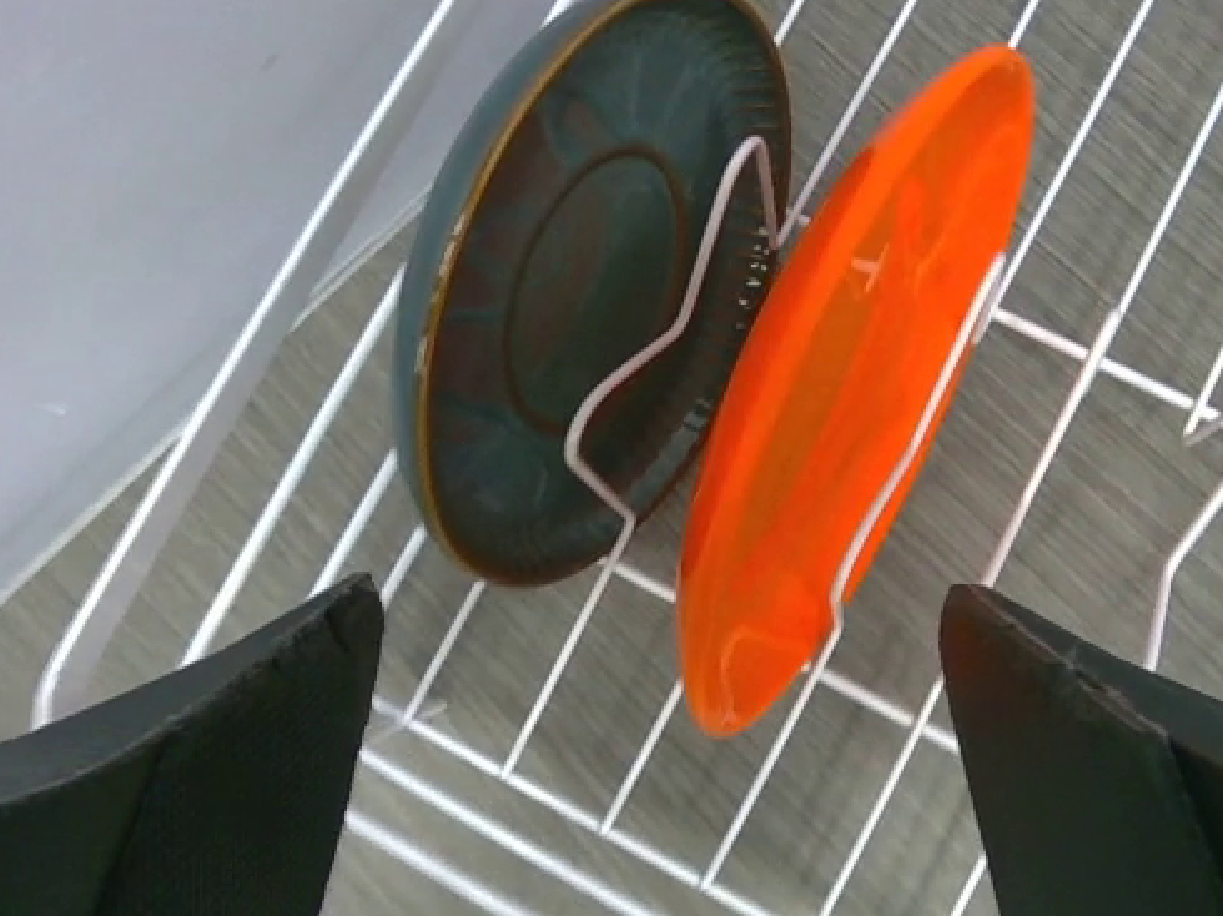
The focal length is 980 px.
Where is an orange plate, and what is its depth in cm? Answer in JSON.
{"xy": [922, 205], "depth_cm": 19.6}
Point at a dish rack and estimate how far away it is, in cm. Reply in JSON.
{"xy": [1209, 455], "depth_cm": 28.2}
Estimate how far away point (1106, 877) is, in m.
0.094
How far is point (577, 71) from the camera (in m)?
0.176
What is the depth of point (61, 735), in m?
0.088
